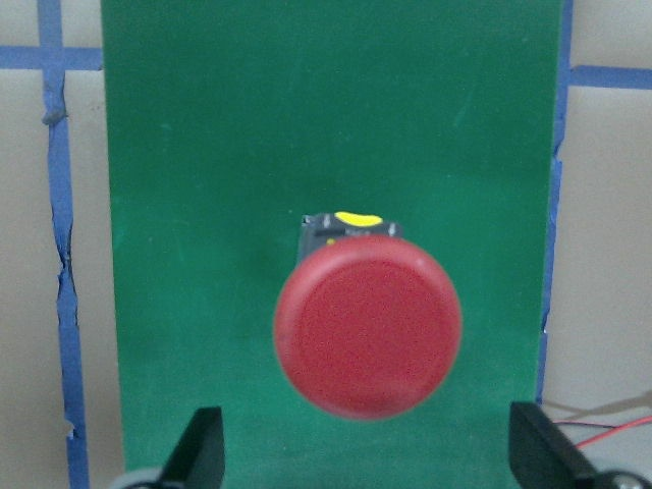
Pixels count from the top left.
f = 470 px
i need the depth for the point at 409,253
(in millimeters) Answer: Looks like 145 mm.
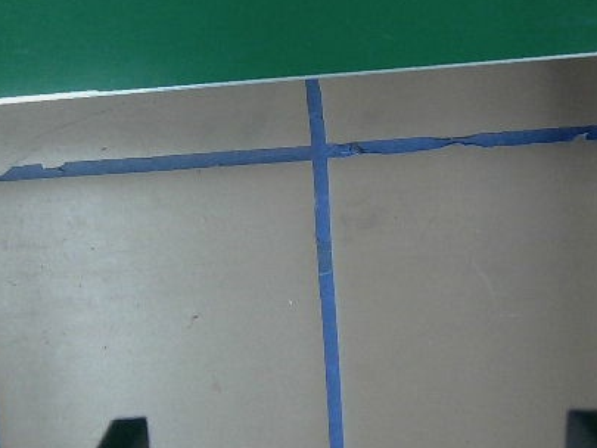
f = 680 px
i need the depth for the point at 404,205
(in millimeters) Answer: Looks like 469 mm.
